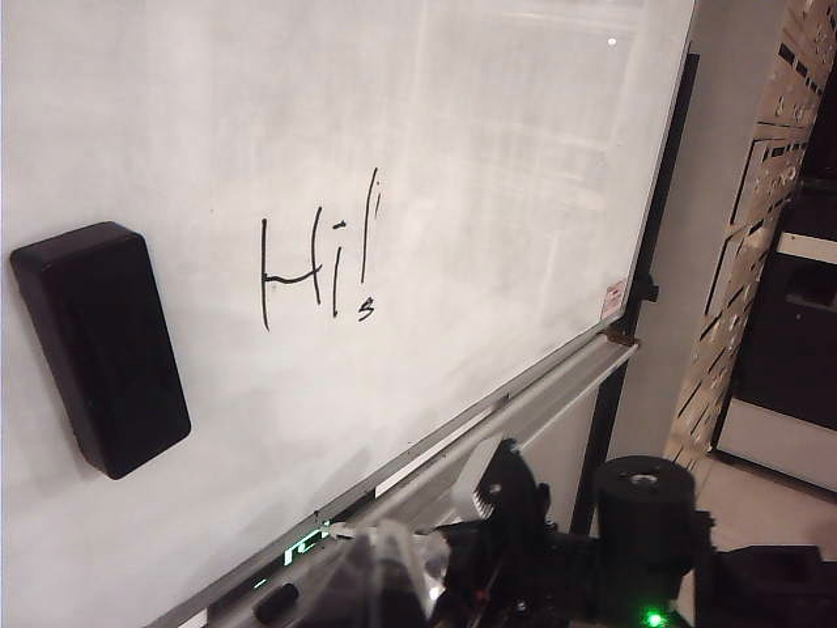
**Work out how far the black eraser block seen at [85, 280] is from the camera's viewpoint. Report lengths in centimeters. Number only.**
26.3

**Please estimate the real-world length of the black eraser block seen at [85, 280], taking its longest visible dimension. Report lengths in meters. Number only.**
0.126

